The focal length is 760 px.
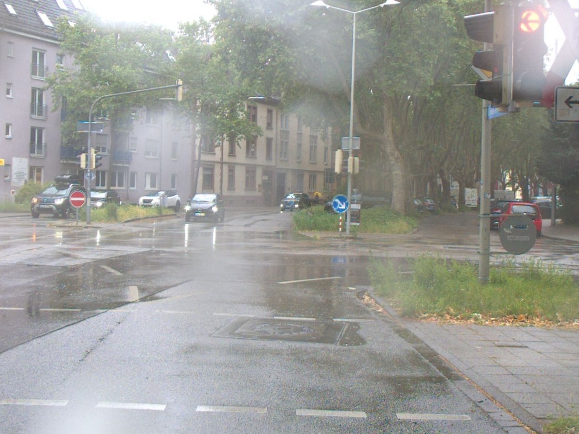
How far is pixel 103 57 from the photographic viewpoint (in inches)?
2044

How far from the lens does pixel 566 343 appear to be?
7690 millimetres

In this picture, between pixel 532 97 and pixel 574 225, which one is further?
pixel 574 225

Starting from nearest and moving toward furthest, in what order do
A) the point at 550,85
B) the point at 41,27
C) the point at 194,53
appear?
1. the point at 550,85
2. the point at 41,27
3. the point at 194,53

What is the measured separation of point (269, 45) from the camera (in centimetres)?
3381

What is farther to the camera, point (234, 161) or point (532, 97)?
point (234, 161)

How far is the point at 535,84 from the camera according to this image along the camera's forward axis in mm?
6888

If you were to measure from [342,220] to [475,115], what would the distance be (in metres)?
20.5

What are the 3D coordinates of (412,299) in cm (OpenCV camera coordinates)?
(151, 98, 950)

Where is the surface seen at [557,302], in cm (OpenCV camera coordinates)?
(337, 103, 980)

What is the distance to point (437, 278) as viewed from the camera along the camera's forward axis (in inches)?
439

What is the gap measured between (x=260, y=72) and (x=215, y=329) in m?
37.6

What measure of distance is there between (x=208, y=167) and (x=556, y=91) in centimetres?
6858

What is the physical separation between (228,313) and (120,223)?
1000 inches

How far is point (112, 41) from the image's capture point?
50.8m

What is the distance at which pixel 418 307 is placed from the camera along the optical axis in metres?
9.48

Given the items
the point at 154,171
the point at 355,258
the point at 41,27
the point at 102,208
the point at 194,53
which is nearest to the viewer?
the point at 355,258

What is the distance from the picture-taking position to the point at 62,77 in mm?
51306

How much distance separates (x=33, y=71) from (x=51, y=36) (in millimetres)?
3113

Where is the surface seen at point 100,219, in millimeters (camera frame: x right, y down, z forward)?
(-8789, 99, 34877)

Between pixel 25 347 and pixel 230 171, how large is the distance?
71.7 metres

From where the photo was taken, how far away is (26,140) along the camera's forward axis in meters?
54.0

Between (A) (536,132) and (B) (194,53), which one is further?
(B) (194,53)
